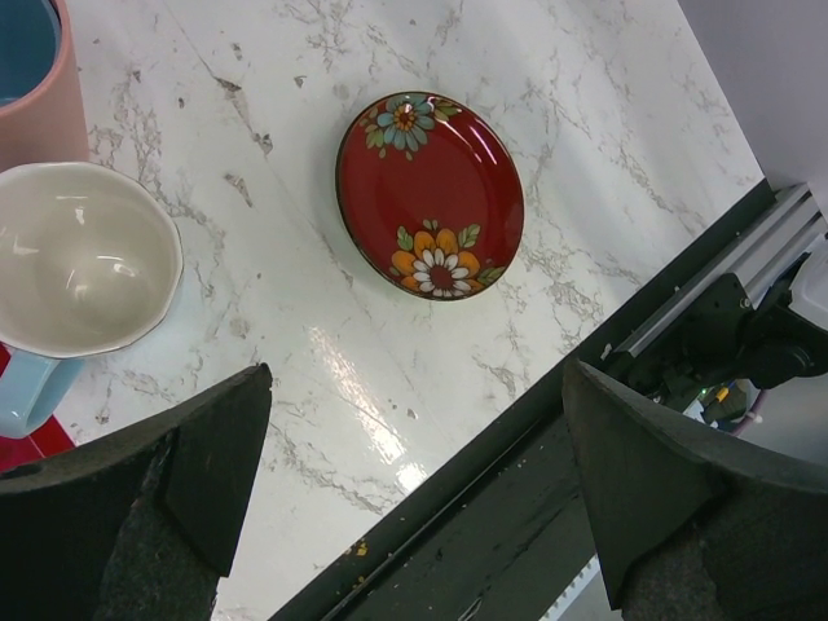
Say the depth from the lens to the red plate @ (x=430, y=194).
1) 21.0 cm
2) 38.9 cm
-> 2)
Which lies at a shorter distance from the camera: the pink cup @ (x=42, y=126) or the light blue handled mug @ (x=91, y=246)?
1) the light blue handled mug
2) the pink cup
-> 2)
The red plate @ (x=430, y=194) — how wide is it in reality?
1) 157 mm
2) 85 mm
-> 1)
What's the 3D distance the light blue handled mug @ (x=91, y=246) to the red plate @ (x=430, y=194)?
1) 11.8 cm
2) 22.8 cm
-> 2)
